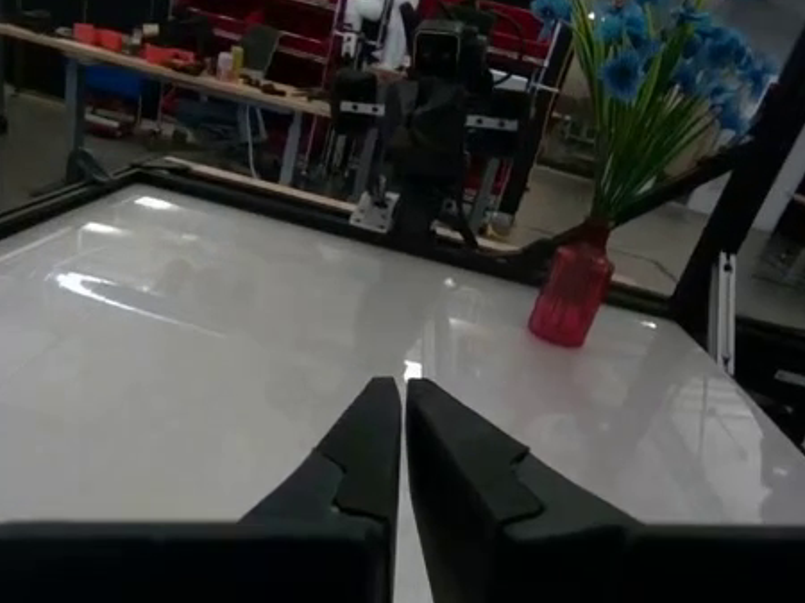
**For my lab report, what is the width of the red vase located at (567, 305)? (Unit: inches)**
2.3

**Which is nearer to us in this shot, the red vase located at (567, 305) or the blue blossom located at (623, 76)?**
blue blossom

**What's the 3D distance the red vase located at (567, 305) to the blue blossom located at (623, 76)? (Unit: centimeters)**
22.4

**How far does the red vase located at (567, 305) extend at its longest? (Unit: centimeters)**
12.8

